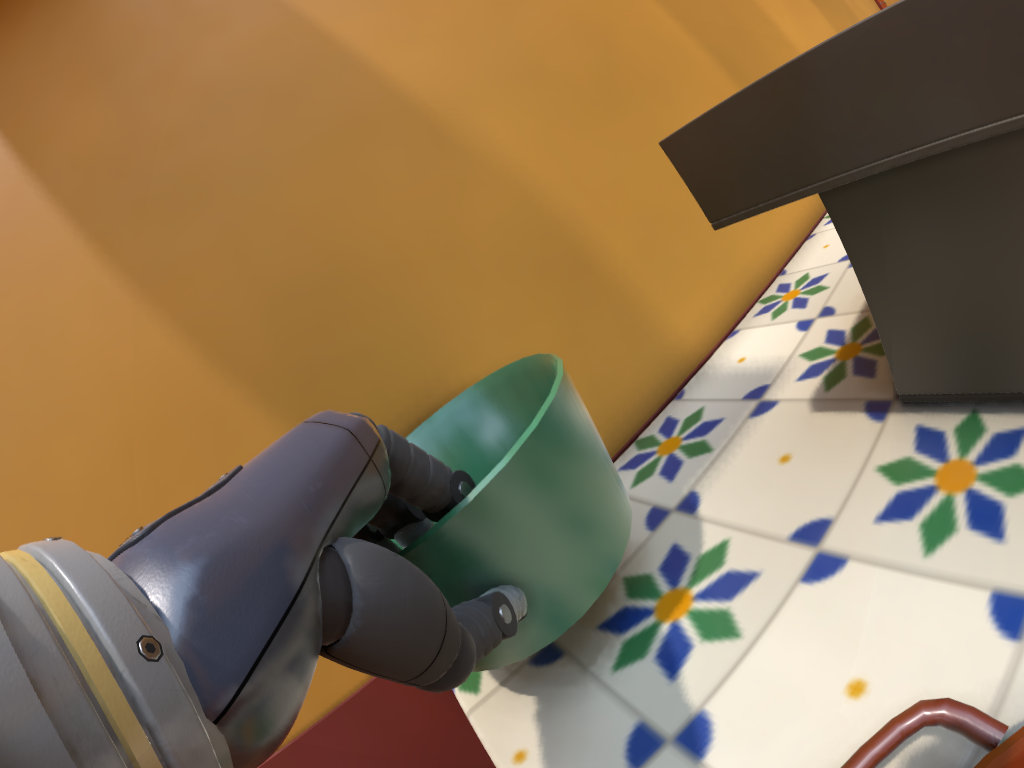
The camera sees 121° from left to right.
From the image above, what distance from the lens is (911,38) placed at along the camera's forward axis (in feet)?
0.277

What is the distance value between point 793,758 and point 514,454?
0.154 metres

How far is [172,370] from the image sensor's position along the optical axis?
275 millimetres

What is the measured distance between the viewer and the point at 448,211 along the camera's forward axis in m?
0.353

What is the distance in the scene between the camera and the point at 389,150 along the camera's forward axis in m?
0.336

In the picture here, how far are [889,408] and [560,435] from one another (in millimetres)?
201

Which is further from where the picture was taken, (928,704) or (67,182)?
(67,182)

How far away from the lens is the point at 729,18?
0.510 meters

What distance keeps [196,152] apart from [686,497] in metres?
0.424

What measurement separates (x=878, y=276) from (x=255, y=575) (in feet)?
0.870

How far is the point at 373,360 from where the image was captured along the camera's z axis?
330 millimetres

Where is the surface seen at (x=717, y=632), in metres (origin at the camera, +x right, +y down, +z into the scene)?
(0.094, 0.114, 0.188)

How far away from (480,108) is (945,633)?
1.480ft

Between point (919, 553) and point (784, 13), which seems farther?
point (784, 13)

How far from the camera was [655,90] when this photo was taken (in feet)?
1.443

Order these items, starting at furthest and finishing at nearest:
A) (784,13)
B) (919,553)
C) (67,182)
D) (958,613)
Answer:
(784,13), (67,182), (919,553), (958,613)

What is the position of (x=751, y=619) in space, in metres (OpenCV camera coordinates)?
(0.107, 0.106, 0.181)

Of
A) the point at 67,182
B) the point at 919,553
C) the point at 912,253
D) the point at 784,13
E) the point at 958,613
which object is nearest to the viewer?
the point at 958,613

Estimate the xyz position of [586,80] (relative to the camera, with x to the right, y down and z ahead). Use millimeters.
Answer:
(73, -297, 406)

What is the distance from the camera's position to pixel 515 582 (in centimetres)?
17.2

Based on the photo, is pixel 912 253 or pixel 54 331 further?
pixel 54 331

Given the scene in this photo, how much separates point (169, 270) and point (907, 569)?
1.478 feet

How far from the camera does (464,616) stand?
0.130 m
